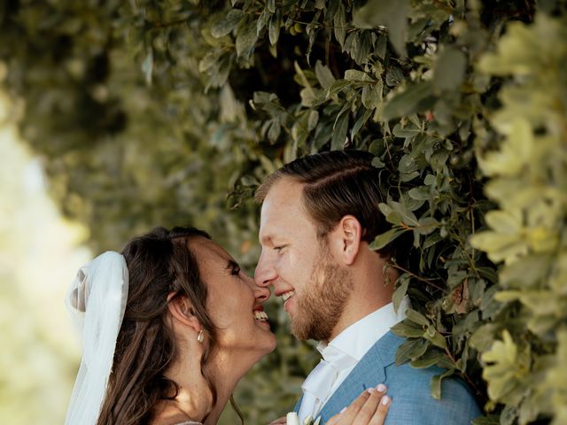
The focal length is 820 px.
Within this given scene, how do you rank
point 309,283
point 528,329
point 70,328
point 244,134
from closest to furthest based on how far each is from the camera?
point 528,329, point 309,283, point 244,134, point 70,328

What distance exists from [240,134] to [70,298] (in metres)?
1.08

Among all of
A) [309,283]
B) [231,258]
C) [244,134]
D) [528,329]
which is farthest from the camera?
[244,134]

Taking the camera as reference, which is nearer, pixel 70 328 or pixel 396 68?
pixel 396 68

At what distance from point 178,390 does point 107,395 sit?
230 mm

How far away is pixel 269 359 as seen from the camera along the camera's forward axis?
12.8 feet

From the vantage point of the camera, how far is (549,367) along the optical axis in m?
1.21

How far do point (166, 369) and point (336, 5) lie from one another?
123cm

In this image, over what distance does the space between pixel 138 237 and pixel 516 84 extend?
5.90 feet

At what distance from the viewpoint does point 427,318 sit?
2.03 m

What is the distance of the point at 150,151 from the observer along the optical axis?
22.4 feet

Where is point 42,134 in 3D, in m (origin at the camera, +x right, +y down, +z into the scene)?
(-2.62, -0.86, 8.99)

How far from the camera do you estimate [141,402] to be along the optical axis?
8.16 feet

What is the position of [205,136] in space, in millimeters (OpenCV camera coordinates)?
(-410, -401, 4359)

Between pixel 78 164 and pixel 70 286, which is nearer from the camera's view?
pixel 70 286

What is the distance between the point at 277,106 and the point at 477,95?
129 centimetres

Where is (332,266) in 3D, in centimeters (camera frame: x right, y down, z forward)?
(14, 15, 235)

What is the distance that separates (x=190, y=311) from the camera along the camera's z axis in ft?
8.61

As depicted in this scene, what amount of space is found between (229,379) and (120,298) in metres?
0.45

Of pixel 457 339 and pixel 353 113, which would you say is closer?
pixel 457 339

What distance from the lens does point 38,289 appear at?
1123 cm

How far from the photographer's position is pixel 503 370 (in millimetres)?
1297

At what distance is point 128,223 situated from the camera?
660cm
